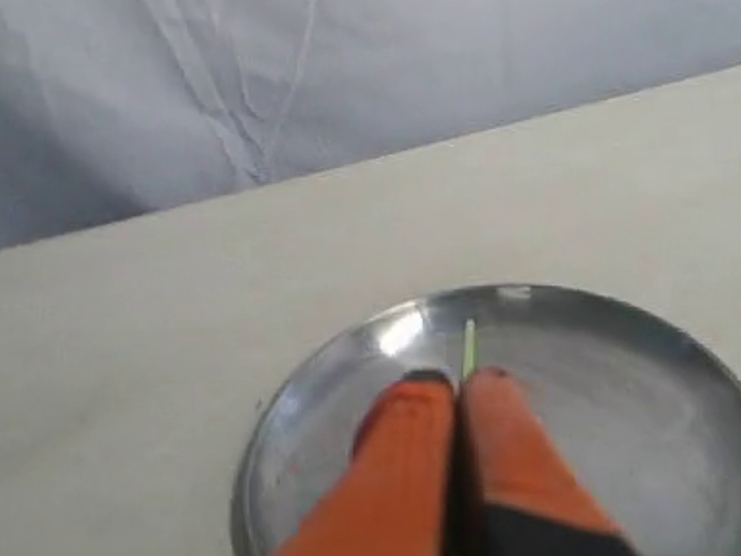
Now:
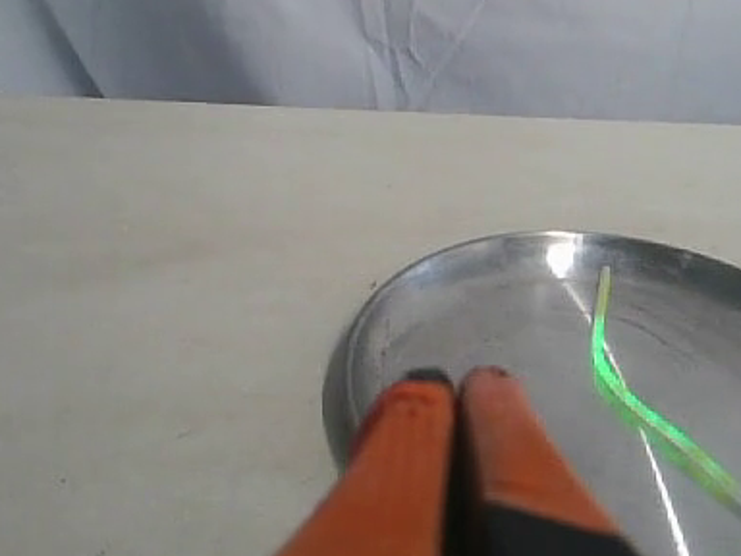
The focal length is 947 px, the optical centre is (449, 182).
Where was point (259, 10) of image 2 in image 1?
[90, 114]
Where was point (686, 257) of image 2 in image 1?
[531, 291]
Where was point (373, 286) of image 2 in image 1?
[259, 407]
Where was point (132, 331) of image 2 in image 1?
[43, 529]
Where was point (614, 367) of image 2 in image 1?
hidden
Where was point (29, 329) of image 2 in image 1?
out of view
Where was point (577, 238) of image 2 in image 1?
[434, 299]
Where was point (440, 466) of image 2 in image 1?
on the gripper
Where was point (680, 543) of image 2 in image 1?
out of view
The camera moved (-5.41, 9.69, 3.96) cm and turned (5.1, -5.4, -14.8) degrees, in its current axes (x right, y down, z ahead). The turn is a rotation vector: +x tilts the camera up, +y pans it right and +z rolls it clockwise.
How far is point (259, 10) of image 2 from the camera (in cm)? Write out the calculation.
In image 1: (90, 114)
Lens distortion: small
Corrected for the turn = (90, 114) rotated by (-5.1, 5.4, 14.8) degrees = (207, 123)
Parallax in y = 123 - 10 = 113 px
Pixels from centre = 123 - 182 = -59 px
Depth = (focal length * move down - pixels from centre * move ahead) / parallax = (947 * 9.69 - (-59) * 3.96) / 113 = (9176.43 - (-233.64)) / 113 = 9410.07 / 113 = 83.3 cm
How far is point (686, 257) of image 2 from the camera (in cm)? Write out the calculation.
In image 1: (531, 291)
Lens distortion: small
Corrected for the turn = (531, 291) rotated by (-5.1, 5.4, 14.8) degrees = (580, 408)
Parallax in y = 408 - 257 = 151 px
Pixels from centre = 408 - 182 = 226 px
Depth = (focal length * move down - pixels from centre * move ahead) / parallax = (947 * 9.69 - 226 * 3.96) / 151 = (9176.43 - 894.96) / 151 = 8281.47 / 151 = 54.8 cm
